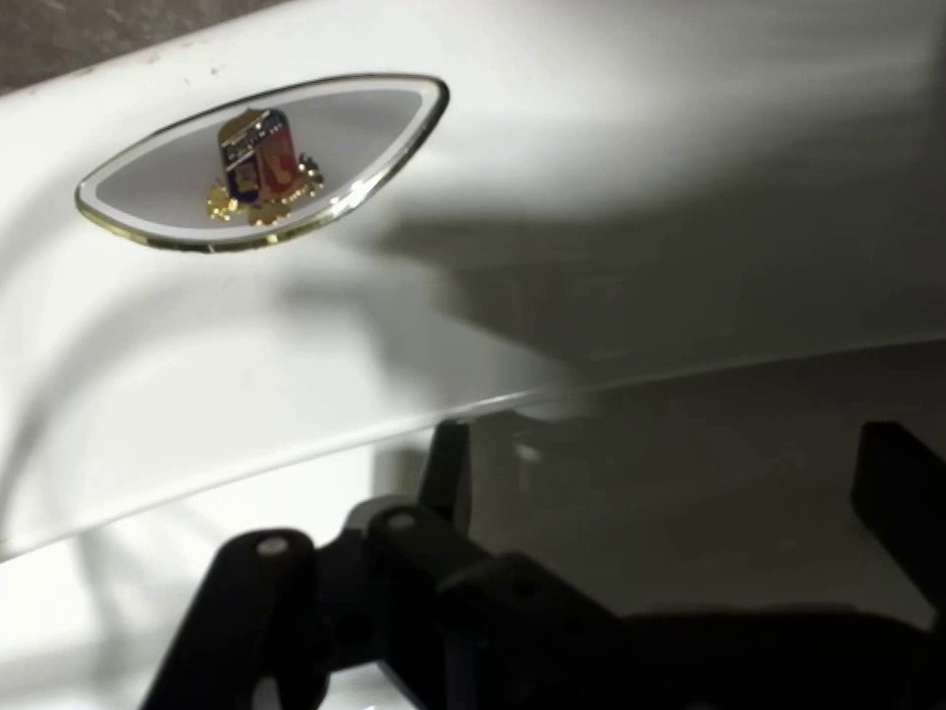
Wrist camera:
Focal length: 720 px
### What's the end-to-end length of the oval badge? Tell me briefly.
3.5 in.

### open gripper how much for the oval badge? Tell me briefly.
Around 1.5 in across.

### Please report the distance between the lens and the oval badge. Answer in a sentence.
It's roughly 6.9 in from the lens.

